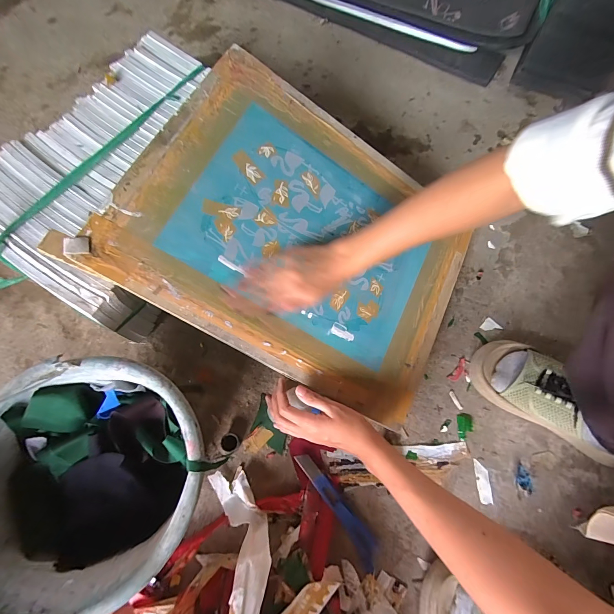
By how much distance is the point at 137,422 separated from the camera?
1.232 ft

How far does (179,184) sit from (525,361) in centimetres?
53.8

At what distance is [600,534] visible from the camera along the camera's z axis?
33.5cm

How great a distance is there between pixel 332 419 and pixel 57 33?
1054 mm

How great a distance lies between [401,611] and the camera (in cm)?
40.1

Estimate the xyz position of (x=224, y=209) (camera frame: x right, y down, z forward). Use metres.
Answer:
(-0.107, -0.127, 0.407)

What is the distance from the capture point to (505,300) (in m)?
0.536

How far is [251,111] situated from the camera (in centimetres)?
43.5

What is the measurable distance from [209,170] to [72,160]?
0.221 m

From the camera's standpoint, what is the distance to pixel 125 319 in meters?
0.435

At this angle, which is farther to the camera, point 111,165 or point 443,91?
point 443,91

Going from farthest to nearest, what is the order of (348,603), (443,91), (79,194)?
1. (443,91)
2. (79,194)
3. (348,603)

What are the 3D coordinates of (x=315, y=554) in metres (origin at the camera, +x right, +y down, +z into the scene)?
(0.010, 0.319, 0.403)

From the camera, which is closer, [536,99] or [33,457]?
[33,457]

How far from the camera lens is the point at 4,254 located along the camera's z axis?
1.336 feet

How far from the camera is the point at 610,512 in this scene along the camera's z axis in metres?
0.316

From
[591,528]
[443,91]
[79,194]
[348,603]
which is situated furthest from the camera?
[443,91]

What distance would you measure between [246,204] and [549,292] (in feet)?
1.719

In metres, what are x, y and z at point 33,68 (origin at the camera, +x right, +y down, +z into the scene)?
(-0.608, -0.532, 0.699)

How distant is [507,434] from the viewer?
0.468 metres

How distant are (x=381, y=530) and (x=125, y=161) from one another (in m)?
0.637

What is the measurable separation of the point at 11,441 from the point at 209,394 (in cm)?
22.7

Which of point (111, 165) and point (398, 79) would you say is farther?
point (398, 79)
